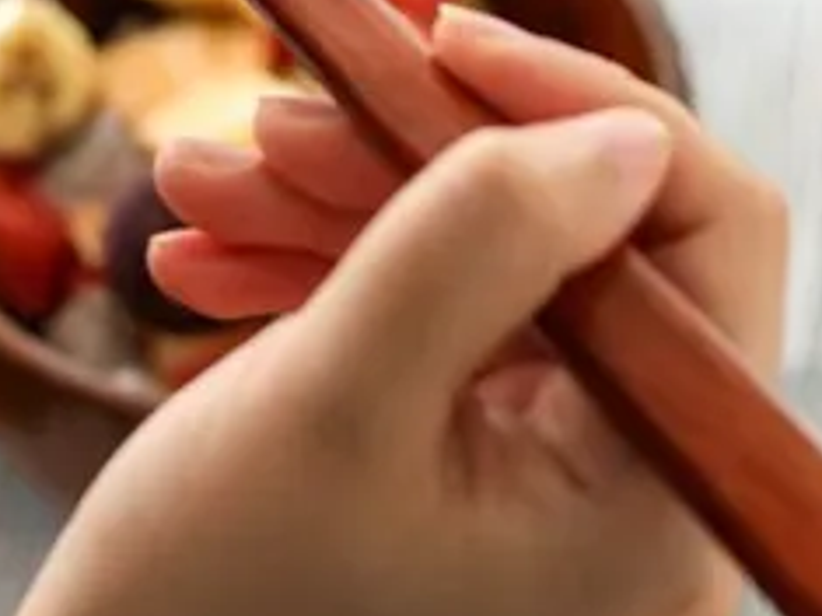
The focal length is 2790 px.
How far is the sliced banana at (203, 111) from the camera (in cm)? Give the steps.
Edge pixels: (139, 141), (286, 87)
Real size ≈ 2.9 cm
Size in pixels = √((286 - 139)² + (141 - 87)²) = 157 px
Distance = focal length × real size / size in pixels = 2790 × 2.9 / 157 = 51.5 cm
